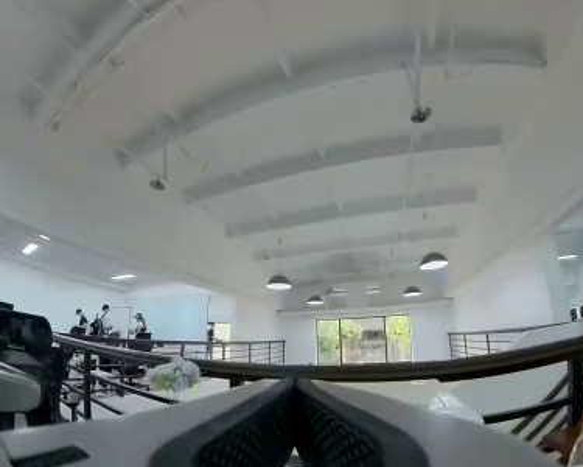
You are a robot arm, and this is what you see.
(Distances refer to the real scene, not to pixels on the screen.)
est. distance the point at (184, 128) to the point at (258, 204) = 2.13 metres
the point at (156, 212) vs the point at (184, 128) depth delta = 1.16 metres
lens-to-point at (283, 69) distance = 2.25 metres
